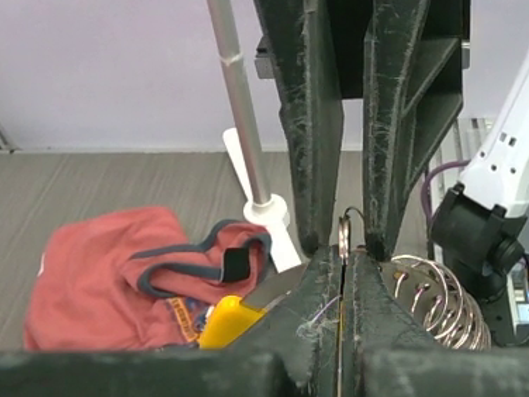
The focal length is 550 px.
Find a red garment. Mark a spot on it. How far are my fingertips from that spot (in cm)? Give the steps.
Where the fingertips would meet: at (338, 260), depth ≈ 14.9 cm
Red garment: at (123, 279), depth ≈ 62.9 cm
Ahead = object depth − fingertip depth = 62.9 − 14.9 = 48.0 cm
Right of the fingertips ≈ -25.4 cm
Down from the fingertips ≈ 7.6 cm
Total distance = √(ahead² + right² + down²) = √(48.0² + (-25.4)² + 7.6²) = 54.8 cm
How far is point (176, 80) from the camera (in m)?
0.822
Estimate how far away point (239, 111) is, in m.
0.592
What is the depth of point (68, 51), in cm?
79.9
